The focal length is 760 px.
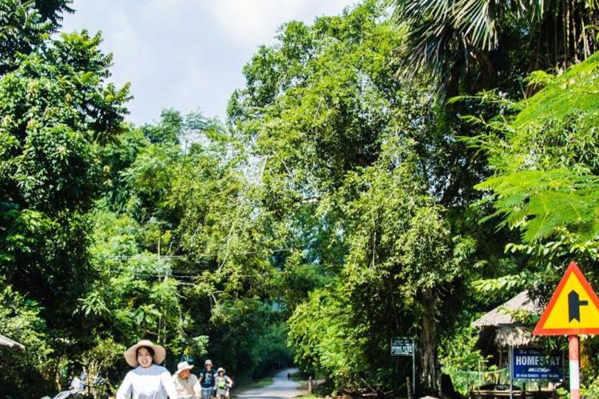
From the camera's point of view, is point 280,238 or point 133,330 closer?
point 133,330

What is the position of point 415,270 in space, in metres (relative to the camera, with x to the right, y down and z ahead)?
(3.15, 2.02, 21.53)

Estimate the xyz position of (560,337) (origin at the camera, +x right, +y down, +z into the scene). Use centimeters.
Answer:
(491, 269, 1496)

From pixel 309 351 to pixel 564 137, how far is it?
21610 mm

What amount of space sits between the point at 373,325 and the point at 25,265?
12547mm

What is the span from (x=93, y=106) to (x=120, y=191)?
1223cm

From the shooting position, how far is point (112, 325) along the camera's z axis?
19607 millimetres

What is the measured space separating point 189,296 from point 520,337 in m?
14.1

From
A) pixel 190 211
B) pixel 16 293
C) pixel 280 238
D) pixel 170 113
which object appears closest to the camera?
pixel 16 293

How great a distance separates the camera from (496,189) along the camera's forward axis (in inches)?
316

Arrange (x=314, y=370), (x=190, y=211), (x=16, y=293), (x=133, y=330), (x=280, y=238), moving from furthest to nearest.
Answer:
(x=314, y=370)
(x=190, y=211)
(x=280, y=238)
(x=133, y=330)
(x=16, y=293)

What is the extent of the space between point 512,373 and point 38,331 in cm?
1019

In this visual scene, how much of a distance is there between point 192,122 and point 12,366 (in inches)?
1317

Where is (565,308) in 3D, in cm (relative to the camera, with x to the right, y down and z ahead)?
(270, 115, 811)

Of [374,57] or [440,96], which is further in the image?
[374,57]

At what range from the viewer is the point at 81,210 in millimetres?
18390

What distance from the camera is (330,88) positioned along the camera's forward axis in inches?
938

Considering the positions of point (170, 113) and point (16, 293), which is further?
point (170, 113)

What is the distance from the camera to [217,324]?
35654mm

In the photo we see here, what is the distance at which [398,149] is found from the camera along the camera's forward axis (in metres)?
22.7

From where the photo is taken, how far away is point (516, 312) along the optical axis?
51.3ft

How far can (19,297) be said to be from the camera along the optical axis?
16.5 meters

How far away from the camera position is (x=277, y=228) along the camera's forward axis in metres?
25.8
